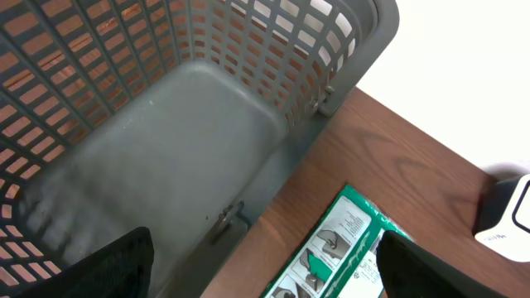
the grey basket at (240, 64) alignment move from the tool axis (centimetres) = left by 4.5, up by 0.1
the grey basket at (240, 64) forward distance from tips along the approach axis (centimetres) = 39.8
